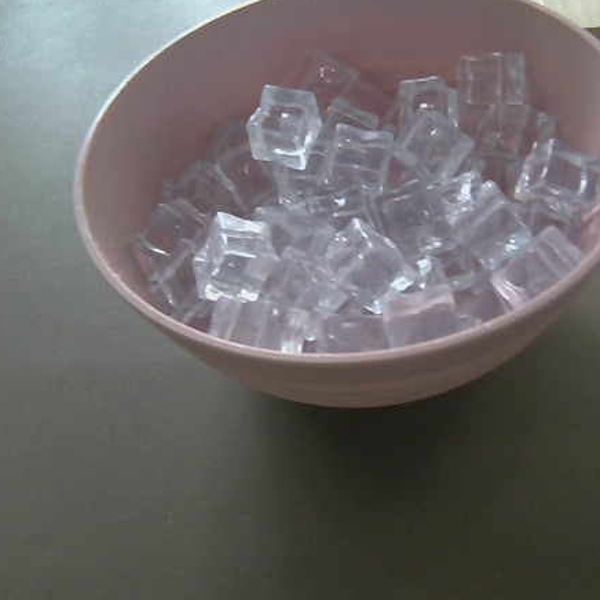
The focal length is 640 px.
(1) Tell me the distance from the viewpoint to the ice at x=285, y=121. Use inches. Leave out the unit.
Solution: 10.3
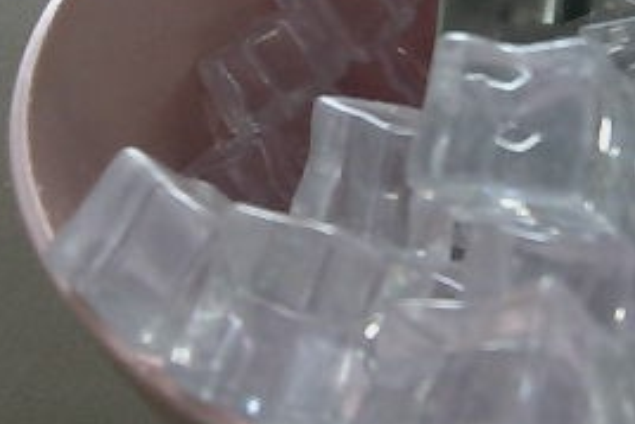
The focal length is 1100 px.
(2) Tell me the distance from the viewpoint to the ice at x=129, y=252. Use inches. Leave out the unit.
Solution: 6.9
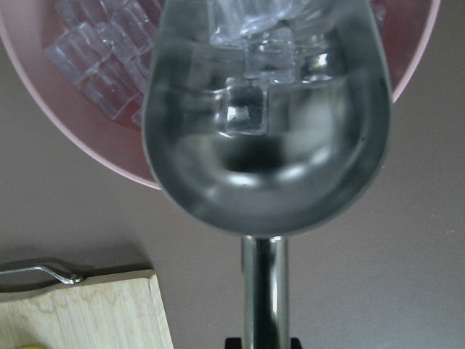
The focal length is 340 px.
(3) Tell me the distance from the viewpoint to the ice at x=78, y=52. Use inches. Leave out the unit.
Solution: 7.4
